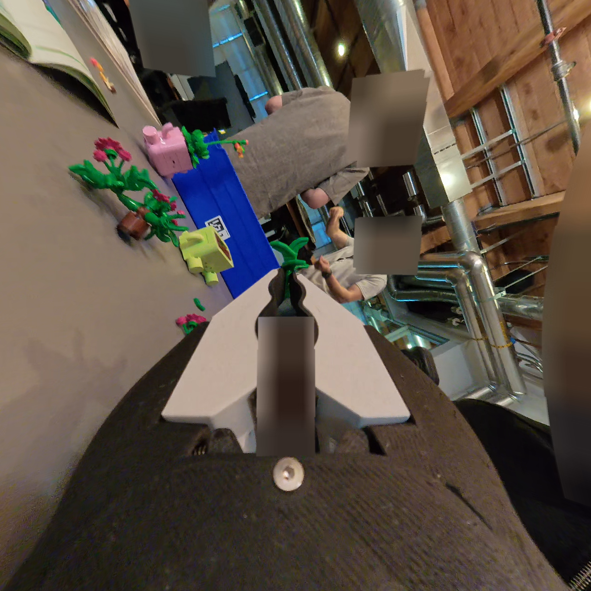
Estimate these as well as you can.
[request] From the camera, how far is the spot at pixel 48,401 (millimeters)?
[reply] Around 82 mm.
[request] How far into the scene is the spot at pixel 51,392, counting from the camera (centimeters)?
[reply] Around 8.5 cm.
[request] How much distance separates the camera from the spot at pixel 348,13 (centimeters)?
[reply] Around 357.8 cm.
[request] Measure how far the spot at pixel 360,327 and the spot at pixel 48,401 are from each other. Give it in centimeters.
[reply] Around 10.8 cm.
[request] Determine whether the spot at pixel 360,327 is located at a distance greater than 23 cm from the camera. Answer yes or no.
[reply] No.
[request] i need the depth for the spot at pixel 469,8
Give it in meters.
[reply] Around 2.416 m.
